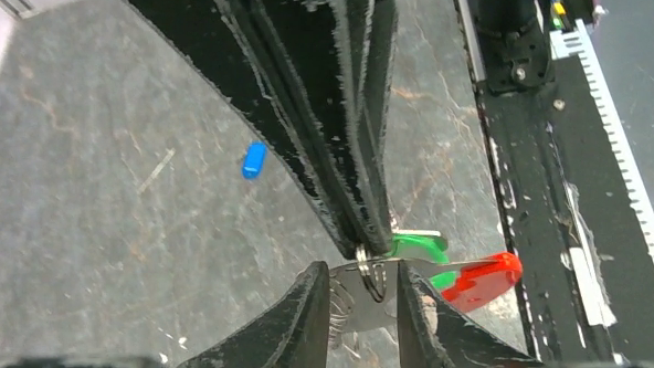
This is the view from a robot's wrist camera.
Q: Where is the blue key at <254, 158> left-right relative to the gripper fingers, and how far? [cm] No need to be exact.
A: left 13 centimetres
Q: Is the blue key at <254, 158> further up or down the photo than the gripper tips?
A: up
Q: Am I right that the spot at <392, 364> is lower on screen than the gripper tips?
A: yes
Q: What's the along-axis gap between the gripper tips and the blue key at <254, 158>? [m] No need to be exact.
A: approx. 0.32 metres
